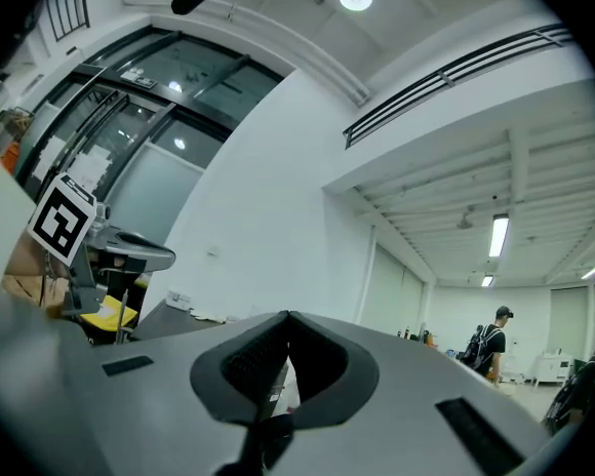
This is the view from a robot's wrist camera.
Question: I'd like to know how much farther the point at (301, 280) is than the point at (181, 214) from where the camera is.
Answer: 0.53 meters

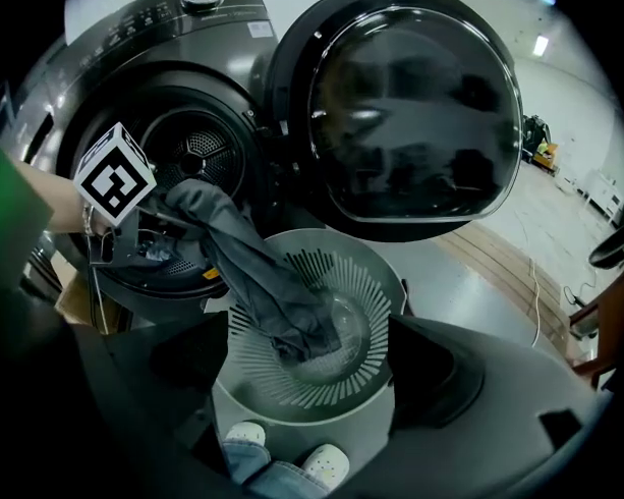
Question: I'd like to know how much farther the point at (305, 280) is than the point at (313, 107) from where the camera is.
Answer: 0.33 meters

